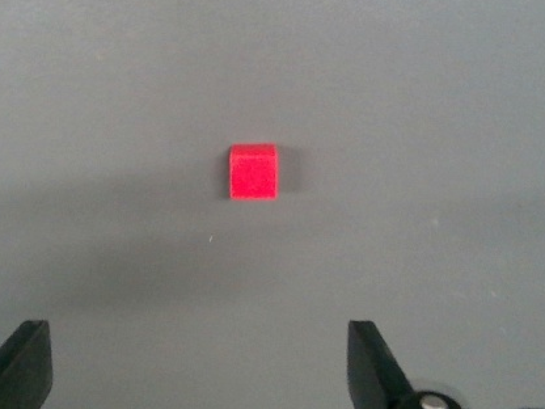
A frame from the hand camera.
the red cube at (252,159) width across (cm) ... 3.7
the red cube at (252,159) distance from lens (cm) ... 38.5
